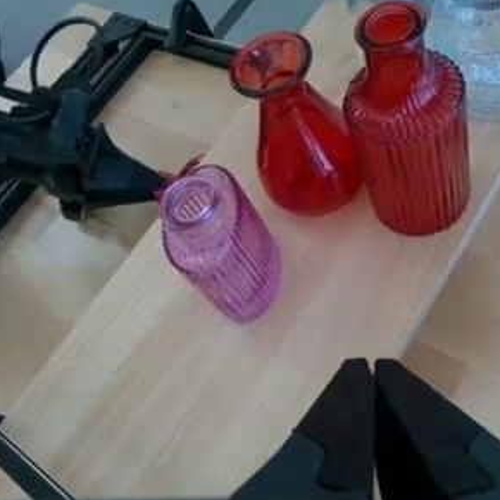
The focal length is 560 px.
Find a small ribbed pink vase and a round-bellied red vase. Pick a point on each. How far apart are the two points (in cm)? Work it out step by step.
Small ribbed pink vase: pixel (218, 240), depth ≈ 28.4 cm
Round-bellied red vase: pixel (297, 131), depth ≈ 29.5 cm
Offset across the image ≈ 7.1 cm
Depth offset = 29.5 - 28.4 = 1.1 cm
Distance = √(offset across the image² + depth offset²) = √(7.1² + 1.1²) = 7.2 cm
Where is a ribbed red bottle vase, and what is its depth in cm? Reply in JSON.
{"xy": [406, 125], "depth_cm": 24.9}
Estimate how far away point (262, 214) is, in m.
0.36
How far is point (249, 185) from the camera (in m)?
0.38
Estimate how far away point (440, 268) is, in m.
0.32
